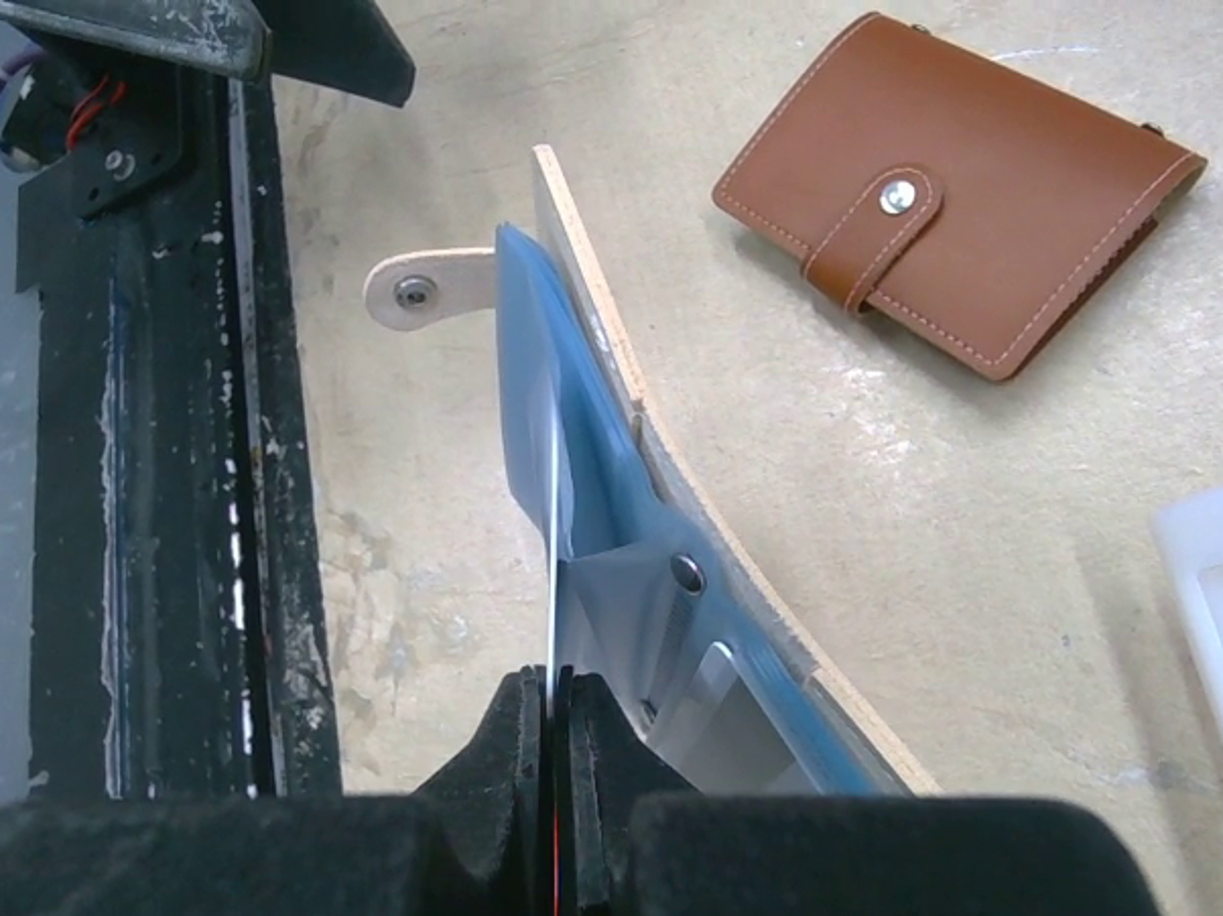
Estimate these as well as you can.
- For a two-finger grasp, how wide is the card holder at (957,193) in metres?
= 0.104
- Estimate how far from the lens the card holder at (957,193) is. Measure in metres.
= 0.235
